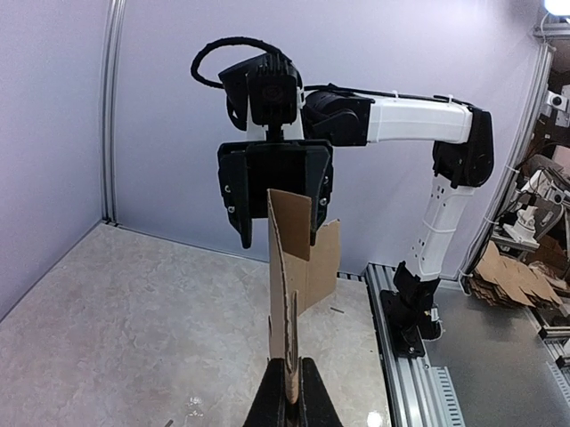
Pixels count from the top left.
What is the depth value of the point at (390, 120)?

0.354 meters.

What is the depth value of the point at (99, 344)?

0.432 meters.

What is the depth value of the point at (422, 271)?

0.530 meters.

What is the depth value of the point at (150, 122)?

0.692 meters.

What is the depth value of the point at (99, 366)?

0.398 meters.

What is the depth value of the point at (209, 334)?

0.521 meters.

